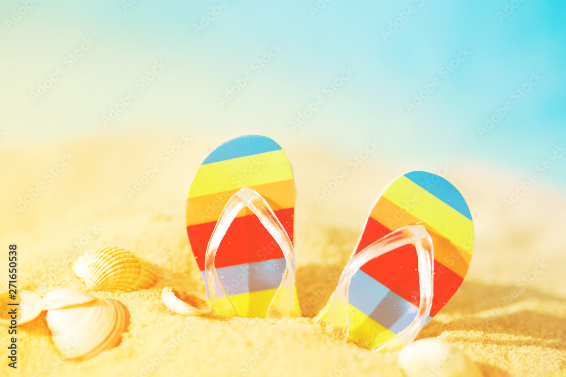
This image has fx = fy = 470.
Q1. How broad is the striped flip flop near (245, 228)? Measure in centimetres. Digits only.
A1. 2.9

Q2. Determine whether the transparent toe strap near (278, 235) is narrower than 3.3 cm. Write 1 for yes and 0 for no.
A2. 1

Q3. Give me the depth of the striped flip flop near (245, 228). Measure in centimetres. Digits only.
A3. 13.4

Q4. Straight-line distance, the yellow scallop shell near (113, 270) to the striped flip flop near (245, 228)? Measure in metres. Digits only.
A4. 0.037

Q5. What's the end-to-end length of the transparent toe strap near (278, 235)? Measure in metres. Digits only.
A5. 0.034

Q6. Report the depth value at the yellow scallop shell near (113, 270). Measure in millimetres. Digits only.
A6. 127

